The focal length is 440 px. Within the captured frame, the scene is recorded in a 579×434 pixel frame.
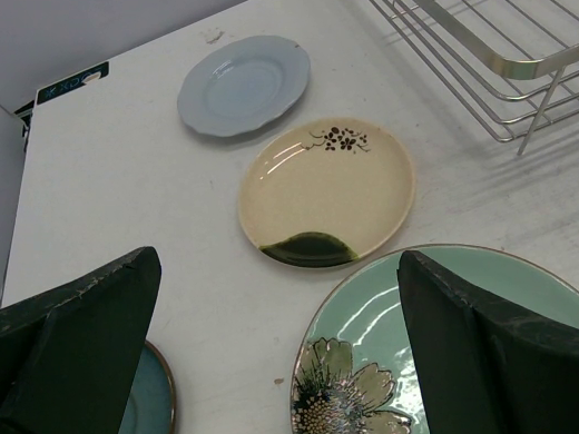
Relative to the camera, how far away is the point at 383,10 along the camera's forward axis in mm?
489

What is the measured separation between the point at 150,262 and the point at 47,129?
19.69 inches

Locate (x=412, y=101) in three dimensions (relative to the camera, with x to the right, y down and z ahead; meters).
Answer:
(0.116, -0.109, 0.409)

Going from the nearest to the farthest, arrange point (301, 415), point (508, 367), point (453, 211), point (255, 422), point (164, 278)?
point (508, 367) < point (301, 415) < point (255, 422) < point (453, 211) < point (164, 278)

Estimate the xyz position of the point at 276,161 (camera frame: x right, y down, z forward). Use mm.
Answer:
(-12, -51, 407)

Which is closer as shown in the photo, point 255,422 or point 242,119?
point 255,422

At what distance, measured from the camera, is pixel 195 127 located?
453 mm

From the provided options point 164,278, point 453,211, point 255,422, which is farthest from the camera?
point 164,278

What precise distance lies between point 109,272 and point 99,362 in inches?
0.91

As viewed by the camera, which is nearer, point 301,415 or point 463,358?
point 463,358

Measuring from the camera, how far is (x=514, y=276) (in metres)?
0.285

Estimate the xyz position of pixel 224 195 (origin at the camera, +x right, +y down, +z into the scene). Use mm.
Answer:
(-61, -21, 413)

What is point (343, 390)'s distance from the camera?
0.283 m

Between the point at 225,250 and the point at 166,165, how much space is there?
0.135m

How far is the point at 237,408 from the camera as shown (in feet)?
1.006

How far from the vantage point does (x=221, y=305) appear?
1.156ft

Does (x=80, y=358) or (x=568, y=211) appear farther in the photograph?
(x=568, y=211)

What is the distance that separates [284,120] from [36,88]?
399 millimetres

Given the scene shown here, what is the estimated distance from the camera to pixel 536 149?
13.67 inches

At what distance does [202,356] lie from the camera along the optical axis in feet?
1.096

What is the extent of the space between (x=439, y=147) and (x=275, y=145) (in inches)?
5.79

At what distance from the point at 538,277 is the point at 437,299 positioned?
21.0cm

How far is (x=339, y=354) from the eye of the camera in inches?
11.58
